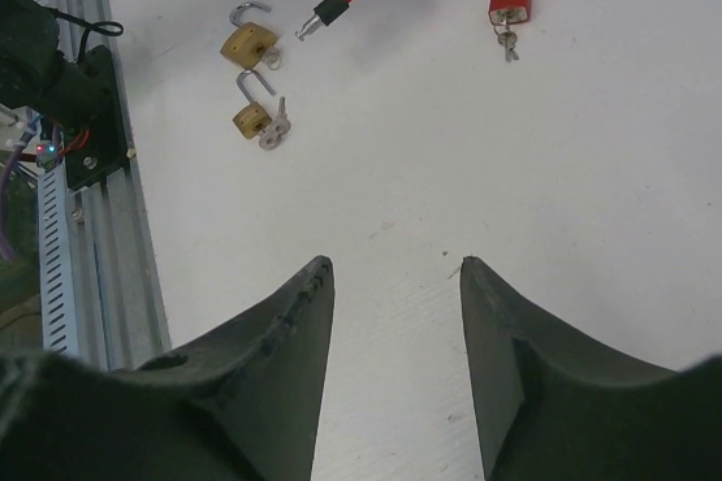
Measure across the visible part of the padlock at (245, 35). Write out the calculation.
Actual span ≈ 4.9 cm
Edge pixels: (228, 36), (275, 34)
Apparent span = √((275 - 228)² + (36 - 34)²) = 47 px
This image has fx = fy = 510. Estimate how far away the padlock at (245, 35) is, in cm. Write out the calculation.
Depth = focal length · actual span / apparent span = 510 · 4.9 / 47 = 53.2 cm
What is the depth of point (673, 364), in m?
0.300
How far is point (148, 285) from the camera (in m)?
0.447
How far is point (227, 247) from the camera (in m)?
0.435
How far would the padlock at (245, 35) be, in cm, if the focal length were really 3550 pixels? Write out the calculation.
Depth = focal length · actual span / apparent span = 3550 · 4.9 / 47 = 370.1 cm
